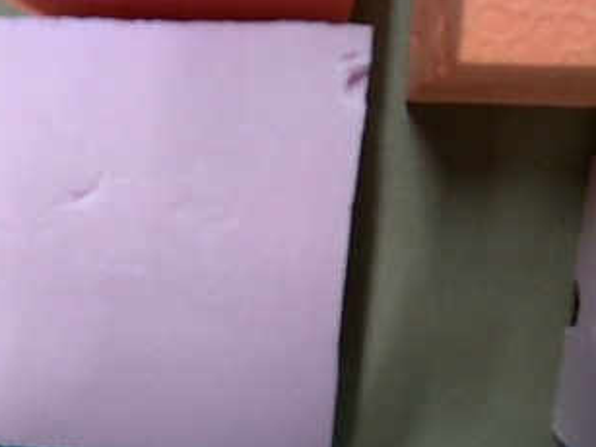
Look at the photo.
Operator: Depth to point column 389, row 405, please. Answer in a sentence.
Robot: The z-distance from the camera to point column 389, row 405 is 6.6 inches.
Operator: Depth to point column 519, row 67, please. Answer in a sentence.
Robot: The z-distance from the camera to point column 519, row 67 is 4.1 inches.
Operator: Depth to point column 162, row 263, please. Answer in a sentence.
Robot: The z-distance from the camera to point column 162, row 263 is 4.1 inches.
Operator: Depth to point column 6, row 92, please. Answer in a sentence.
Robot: The z-distance from the camera to point column 6, row 92 is 4.1 inches.
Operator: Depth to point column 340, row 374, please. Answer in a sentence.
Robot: The z-distance from the camera to point column 340, row 374 is 6.6 inches.
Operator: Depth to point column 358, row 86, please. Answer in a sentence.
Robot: The z-distance from the camera to point column 358, row 86 is 4.1 inches.
